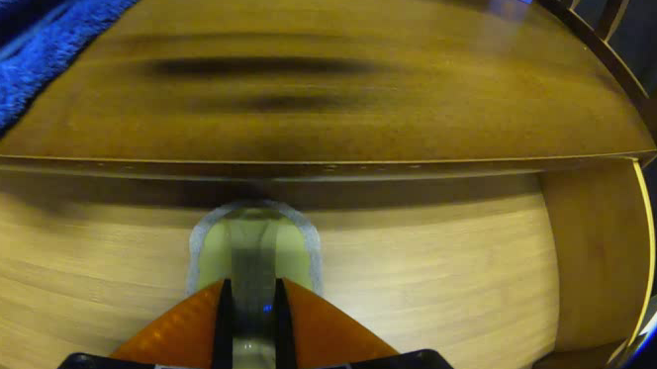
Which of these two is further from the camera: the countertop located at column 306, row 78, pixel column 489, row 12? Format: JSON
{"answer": "pixel column 489, row 12"}
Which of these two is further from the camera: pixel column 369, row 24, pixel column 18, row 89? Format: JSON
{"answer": "pixel column 369, row 24"}
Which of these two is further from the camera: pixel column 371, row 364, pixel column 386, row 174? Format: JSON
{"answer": "pixel column 386, row 174"}
